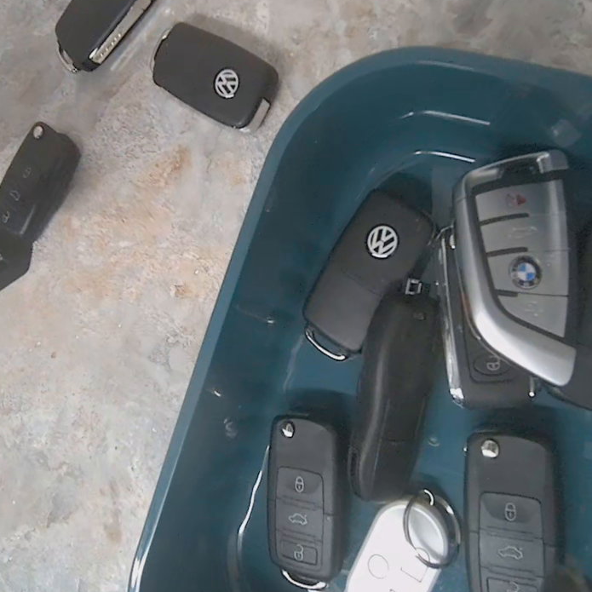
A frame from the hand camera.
For horizontal centring in the photo, must the silver car key near 514,259 travel left or right?
A) right B) left
Answer: B
Direction check: does moving the silver car key near 514,259 to the smooth black car key near 305,443 mean going left or right in the image?
A) left B) right
Answer: A
Tell me whether the silver car key near 514,259 needs to go down or up in the image to reach the smooth black car key near 305,443.
A) up B) down
Answer: B
Is the width of the smooth black car key near 305,443 greater than 0.01 meters?
A) No B) Yes
Answer: B
Is the silver car key near 514,259 narrow enough for a parallel gripper with a 0.08 meters stroke?
A) No B) Yes
Answer: B
